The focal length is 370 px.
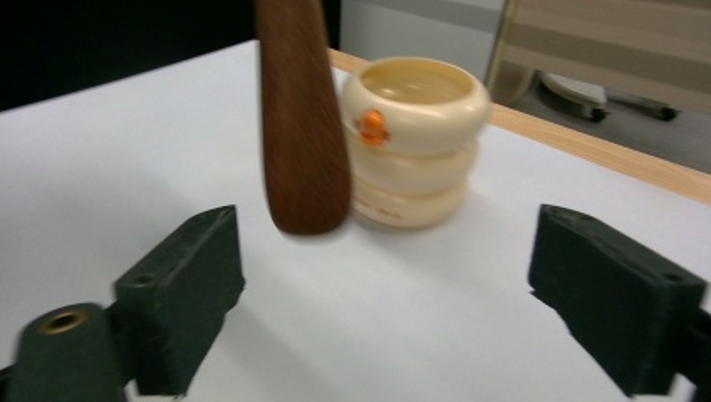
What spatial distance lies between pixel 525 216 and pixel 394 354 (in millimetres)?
161

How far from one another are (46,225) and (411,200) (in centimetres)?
27.4

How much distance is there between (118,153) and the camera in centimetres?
34.6

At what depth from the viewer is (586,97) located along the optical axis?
1662 millimetres

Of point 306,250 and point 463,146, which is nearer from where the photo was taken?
point 463,146

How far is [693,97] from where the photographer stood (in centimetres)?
108.5

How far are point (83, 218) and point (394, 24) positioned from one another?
5.085ft

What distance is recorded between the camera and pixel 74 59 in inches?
28.68

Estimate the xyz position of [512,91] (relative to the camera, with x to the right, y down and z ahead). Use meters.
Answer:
(0.735, -0.510, 1.693)

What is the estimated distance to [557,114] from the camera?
1.703 metres

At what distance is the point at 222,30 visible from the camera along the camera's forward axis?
2.877 feet

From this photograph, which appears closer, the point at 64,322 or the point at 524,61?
the point at 64,322

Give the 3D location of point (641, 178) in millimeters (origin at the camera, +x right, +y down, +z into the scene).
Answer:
(291, -22, 366)

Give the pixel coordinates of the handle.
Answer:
[302,126]

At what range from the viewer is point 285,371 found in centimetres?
19.7

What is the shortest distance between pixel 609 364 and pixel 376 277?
0.576ft

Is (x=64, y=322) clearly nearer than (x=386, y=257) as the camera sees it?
Yes

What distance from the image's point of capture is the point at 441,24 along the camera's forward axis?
1430 mm
